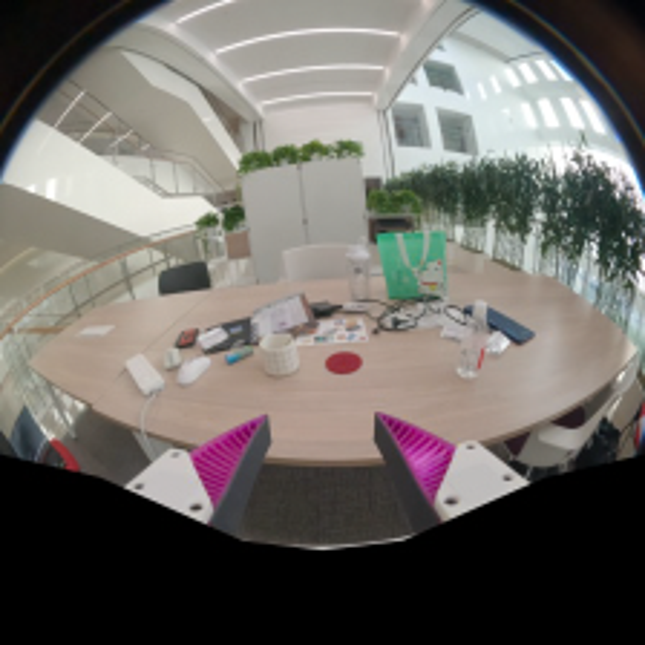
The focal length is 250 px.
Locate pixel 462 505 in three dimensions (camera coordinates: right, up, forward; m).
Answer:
(0.045, -0.059, 0.054)

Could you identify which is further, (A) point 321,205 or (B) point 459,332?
(A) point 321,205

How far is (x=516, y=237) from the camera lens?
87.02 inches

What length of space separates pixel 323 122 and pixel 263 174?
17.126 ft

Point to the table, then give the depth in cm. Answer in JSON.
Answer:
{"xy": [174, 404], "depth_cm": 48.6}

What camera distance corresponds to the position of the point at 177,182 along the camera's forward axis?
3934 mm

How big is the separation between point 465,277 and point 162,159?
5.347 m

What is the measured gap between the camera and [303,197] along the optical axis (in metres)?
2.763

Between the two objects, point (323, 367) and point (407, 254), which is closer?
point (323, 367)

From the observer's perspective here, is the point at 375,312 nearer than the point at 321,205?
Yes

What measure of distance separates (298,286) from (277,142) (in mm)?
7318

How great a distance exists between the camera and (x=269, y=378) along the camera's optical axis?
1.859 feet

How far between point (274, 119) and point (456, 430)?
8.632 m

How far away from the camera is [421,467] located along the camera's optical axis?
8.7cm

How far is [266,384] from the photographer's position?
1.798ft

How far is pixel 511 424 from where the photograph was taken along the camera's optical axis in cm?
34.2

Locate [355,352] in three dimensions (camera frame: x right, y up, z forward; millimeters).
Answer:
(80, -81, 637)

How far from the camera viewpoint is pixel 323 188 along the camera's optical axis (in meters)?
2.709
